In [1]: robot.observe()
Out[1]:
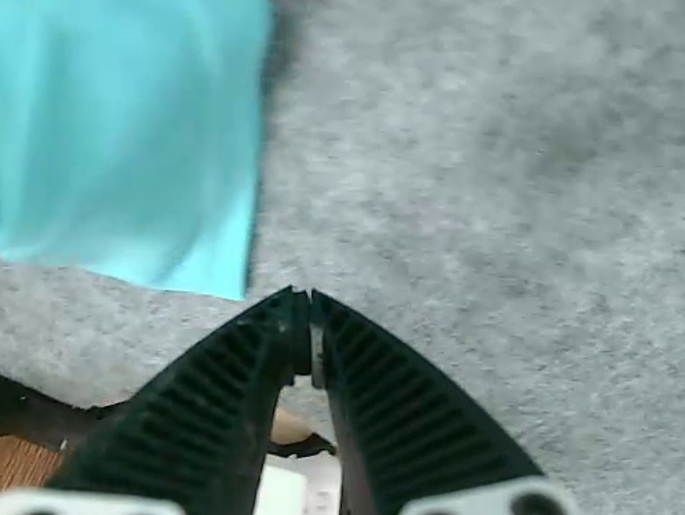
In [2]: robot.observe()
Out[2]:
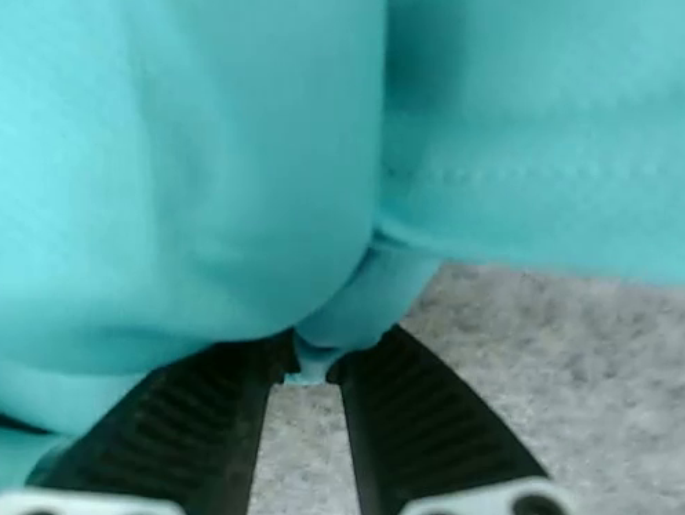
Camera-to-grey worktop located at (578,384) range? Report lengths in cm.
13.2
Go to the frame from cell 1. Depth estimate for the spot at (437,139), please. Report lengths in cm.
16.0
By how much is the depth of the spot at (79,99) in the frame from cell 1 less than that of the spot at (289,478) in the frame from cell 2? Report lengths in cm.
6.1
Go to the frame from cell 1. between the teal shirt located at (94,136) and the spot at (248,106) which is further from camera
spot at (248,106)
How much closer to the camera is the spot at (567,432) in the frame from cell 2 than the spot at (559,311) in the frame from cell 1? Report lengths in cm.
4.7
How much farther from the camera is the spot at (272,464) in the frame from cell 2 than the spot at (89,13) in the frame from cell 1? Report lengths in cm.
5.7
